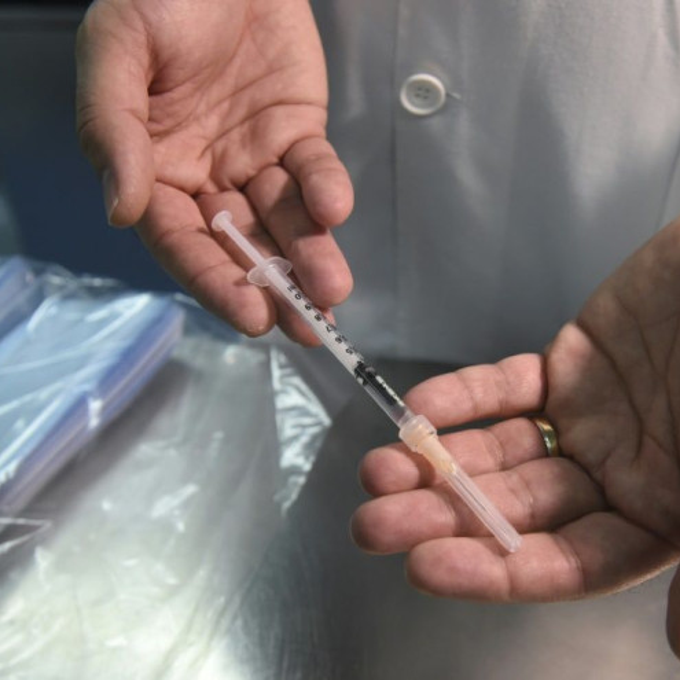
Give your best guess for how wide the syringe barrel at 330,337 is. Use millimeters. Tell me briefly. Somewhere near 6 millimeters.
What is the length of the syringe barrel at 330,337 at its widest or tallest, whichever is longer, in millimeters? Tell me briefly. Looks like 68 millimeters.
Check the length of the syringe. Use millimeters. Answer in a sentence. I'd guess 140 millimeters.
